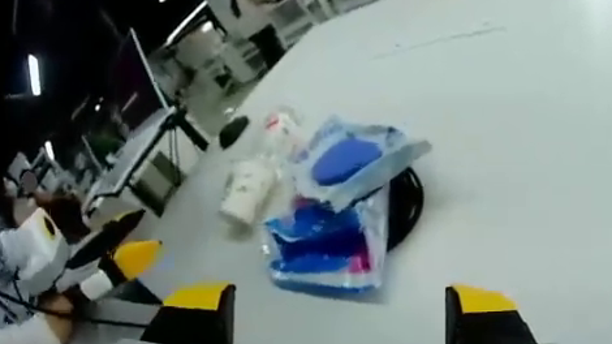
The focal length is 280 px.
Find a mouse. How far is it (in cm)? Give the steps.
Pixel: (229, 134)
Edge pixels: (220, 142), (245, 117)
Size in the image = √((245 − 220)² + (142 − 117)²) = 35 px
Real size ≈ 8.4 cm
Distance = focal length × real size / size in the image = 280 × 8.4 / 35 = 67.2 cm
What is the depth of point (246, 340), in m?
0.230
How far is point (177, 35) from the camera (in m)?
4.076
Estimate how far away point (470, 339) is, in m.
0.063
